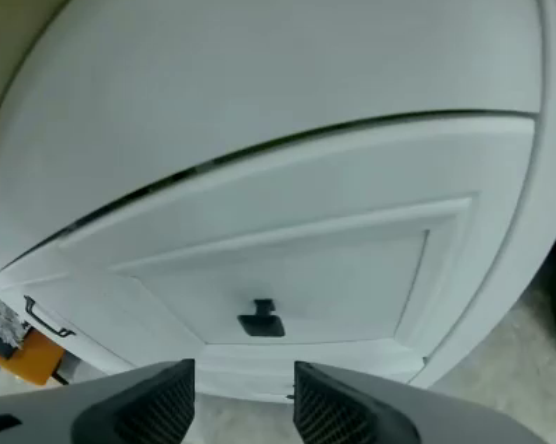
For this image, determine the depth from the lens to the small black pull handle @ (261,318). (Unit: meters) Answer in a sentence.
The estimated depth of the small black pull handle @ (261,318) from the camera is 0.133m.

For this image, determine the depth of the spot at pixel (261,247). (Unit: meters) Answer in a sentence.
The estimated depth of the spot at pixel (261,247) from the camera is 0.105m.

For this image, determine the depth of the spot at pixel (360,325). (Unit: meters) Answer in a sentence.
The estimated depth of the spot at pixel (360,325) from the camera is 0.147m.

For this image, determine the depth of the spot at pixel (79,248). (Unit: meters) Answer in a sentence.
The estimated depth of the spot at pixel (79,248) from the camera is 0.115m.

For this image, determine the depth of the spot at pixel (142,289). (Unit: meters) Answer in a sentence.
The estimated depth of the spot at pixel (142,289) from the camera is 0.140m.

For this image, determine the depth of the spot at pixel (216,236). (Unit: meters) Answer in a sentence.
The estimated depth of the spot at pixel (216,236) from the camera is 0.102m.

